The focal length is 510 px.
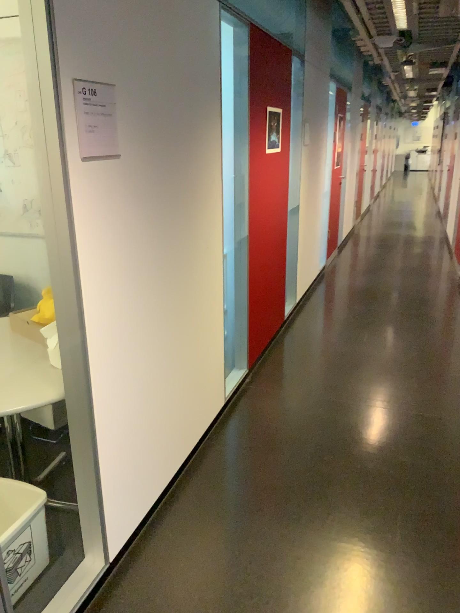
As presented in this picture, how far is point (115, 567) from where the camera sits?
6.23 feet

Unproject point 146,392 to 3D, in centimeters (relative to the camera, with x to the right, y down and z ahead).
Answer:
(-33, 37, 200)

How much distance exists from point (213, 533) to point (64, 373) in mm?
975

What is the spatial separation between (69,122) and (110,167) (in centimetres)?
23

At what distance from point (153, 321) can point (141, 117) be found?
76 centimetres

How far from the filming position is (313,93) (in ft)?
16.0

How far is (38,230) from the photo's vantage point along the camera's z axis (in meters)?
2.93

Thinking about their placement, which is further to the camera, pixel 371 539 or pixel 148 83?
pixel 371 539

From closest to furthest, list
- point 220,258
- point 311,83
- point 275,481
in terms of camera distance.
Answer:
point 275,481 → point 220,258 → point 311,83

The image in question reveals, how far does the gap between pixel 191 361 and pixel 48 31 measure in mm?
1544

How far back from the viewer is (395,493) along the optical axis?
2312 millimetres

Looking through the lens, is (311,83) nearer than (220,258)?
No

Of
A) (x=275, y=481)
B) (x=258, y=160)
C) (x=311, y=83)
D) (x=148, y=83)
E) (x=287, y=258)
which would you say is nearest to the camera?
(x=148, y=83)

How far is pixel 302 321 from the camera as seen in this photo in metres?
4.52

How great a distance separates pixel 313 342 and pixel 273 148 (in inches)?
60.1

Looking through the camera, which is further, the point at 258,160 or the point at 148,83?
the point at 258,160

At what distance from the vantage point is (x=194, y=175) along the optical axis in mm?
2291

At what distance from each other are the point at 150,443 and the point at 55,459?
76 cm

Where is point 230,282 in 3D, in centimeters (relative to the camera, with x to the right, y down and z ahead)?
(1, -10, 310)

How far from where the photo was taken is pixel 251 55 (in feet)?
10.0

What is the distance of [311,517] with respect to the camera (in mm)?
2170

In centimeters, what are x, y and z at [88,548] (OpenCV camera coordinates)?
(-52, 92, 188)

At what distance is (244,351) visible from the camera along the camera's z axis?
340cm
